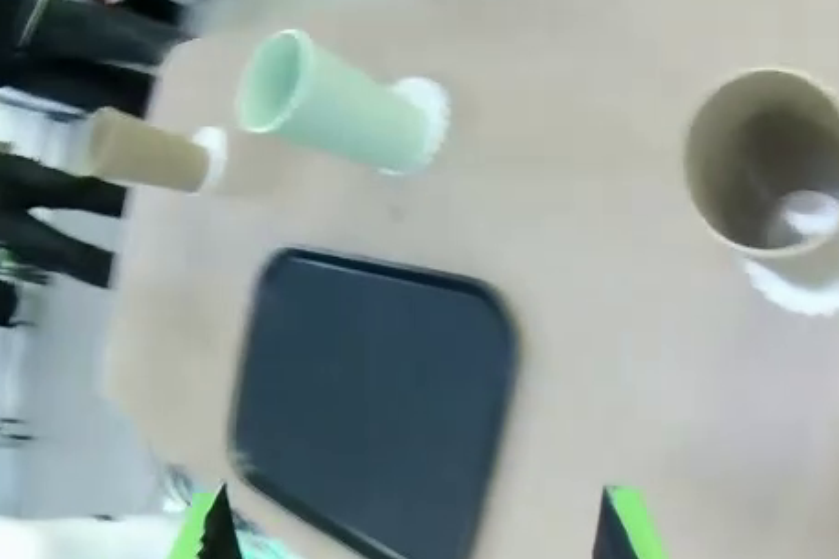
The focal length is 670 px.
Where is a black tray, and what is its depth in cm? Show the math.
Location: (370, 411)
Edge pixels: (337, 541), (401, 266)
Apparent size = √((401 − 337)² + (541 − 266)²) = 282 px
Real size ≈ 26.3 cm
Distance from the camera = focal length × real size / apparent size = 670 × 26.3 / 282 = 62.5 cm
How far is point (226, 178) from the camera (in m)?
0.81
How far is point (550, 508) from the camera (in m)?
0.47
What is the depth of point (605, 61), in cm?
47.7
